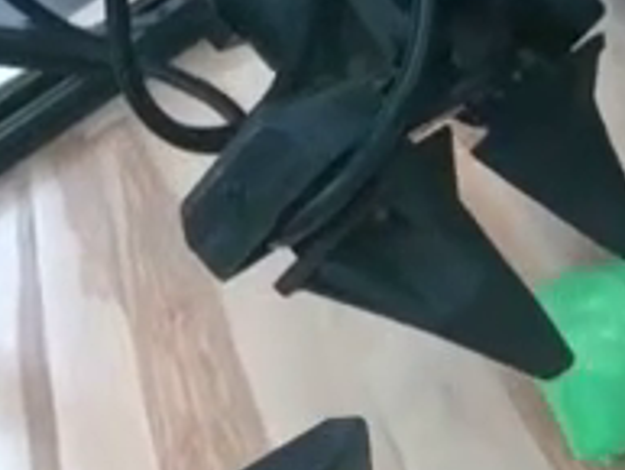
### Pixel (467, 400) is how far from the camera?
Roughly 14.6 in

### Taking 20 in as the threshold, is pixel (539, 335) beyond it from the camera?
No

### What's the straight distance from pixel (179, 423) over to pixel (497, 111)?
Roughly 7.5 in

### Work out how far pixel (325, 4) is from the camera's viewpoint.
Roughly 11.8 in

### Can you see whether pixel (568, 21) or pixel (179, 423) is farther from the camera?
Pixel (179, 423)

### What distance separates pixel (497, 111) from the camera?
Roughly 14.3 in

